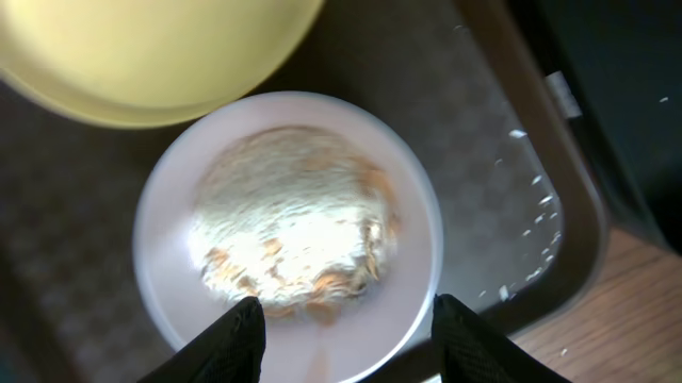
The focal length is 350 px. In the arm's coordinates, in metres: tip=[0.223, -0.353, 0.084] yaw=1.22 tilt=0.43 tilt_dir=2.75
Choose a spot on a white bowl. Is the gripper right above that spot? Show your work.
White bowl: at (337, 352)
Going straight down, the gripper lands at: (339, 255)
Error right in the picture ≈ -0.001 m
Error up in the picture ≈ -0.044 m
Picture right, in the arm's axes = (cos(yaw), sin(yaw)) = (cos(1.22), sin(1.22)) = (0.344, 0.939)
Picture up, in the arm's axes = (-sin(yaw), cos(yaw)) = (-0.939, 0.344)
Move = error right × picture right + error up × picture up = -0.001 × (0.344, 0.939) + (-0.044) × (-0.939, 0.344) = (0.041, -0.016) m
New position = tip + move = (0.223, -0.353) + (0.041, -0.016) = (0.264, -0.369) m
Length of the move = √(0.041² + (-0.016)²) = 0.044 m
Lined up (within 0.02 m)? 0.044 ≥ 0.02, so no
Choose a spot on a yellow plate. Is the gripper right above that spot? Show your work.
Yellow plate: at (126, 63)
Going straight down, the gripper lands at: (339, 255)
Error right in the picture ≈ -0.109 m
Error up in the picture ≈ 0.096 m
Picture right, in the arm's axes = (cos(yaw), sin(yaw)) = (cos(1.22), sin(1.22)) = (0.344, 0.939)
Picture up, in the arm's axes = (-sin(yaw), cos(yaw)) = (-0.939, 0.344)
Move = error right × picture right + error up × picture up = -0.109 × (0.344, 0.939) + 0.096 × (-0.939, 0.344) = (-0.128, -0.069) m
New position = tip + move = (0.223, -0.353) + (-0.128, -0.069) = (0.095, -0.422) m
Length of the move = √((-0.128)² + (-0.069)²) = 0.145 m
Lined up (within 0.02 m)? 0.145 ≥ 0.02, so no
